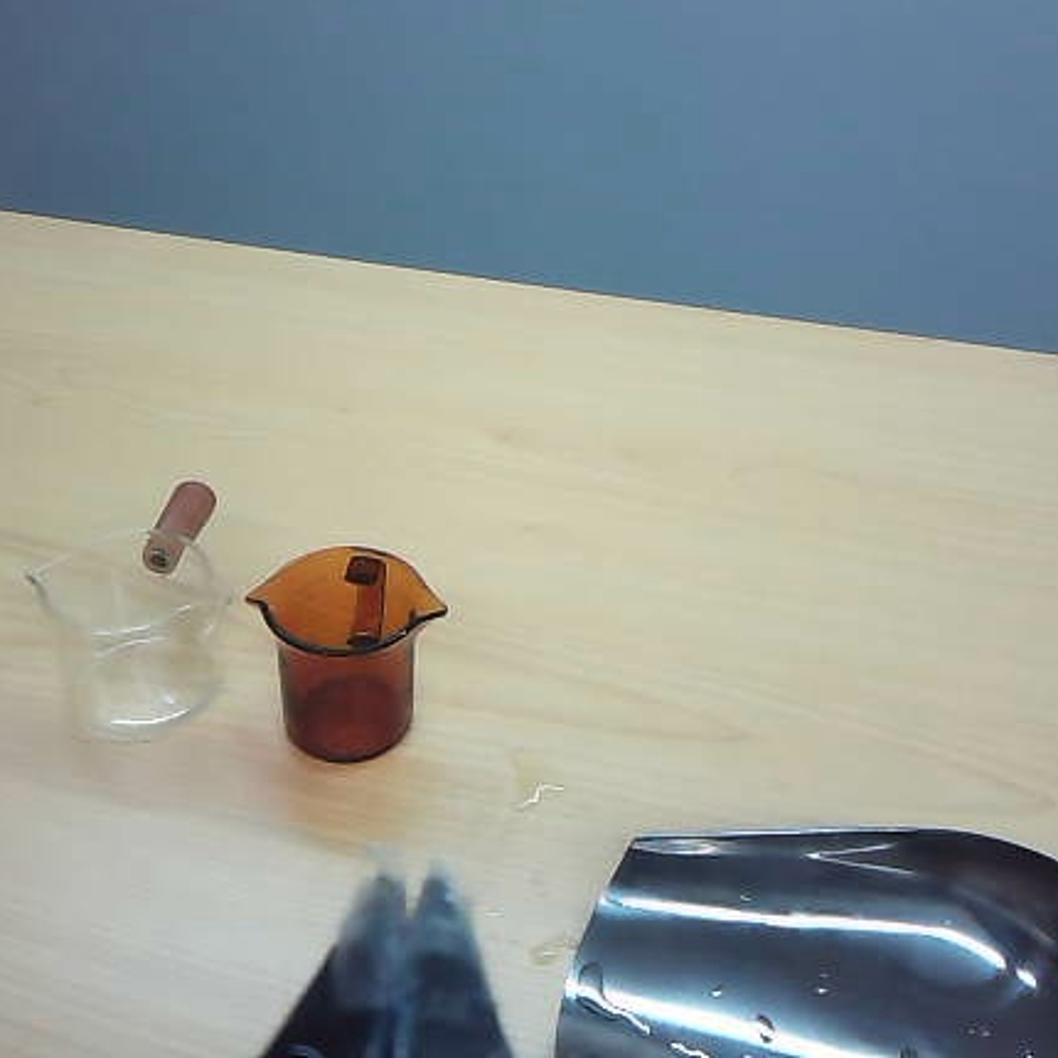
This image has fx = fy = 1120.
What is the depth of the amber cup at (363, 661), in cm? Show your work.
Actual size ≈ 7.8 cm
Edge pixels: (330, 549), (389, 747)
Size in pixels = √((389 - 330)² + (747 - 549)²) = 207 px
Depth = focal length · actual size / size in pixels = 1120 · 7.8 / 207 = 42.2 cm
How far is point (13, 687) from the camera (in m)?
0.442
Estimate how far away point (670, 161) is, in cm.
178.9
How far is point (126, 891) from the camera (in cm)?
37.2
